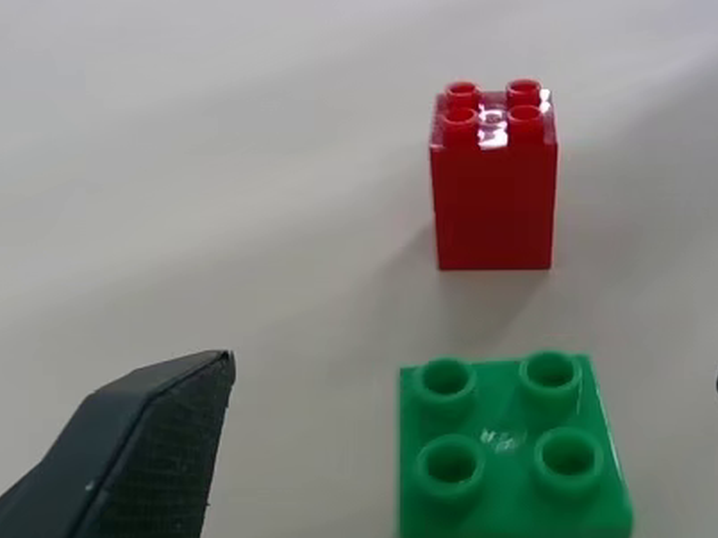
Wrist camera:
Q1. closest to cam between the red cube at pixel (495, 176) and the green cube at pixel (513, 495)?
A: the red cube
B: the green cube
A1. B: the green cube

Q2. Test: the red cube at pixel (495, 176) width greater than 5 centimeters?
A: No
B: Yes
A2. A: No

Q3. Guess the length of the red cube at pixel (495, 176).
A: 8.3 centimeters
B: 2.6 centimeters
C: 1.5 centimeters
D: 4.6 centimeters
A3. D: 4.6 centimeters

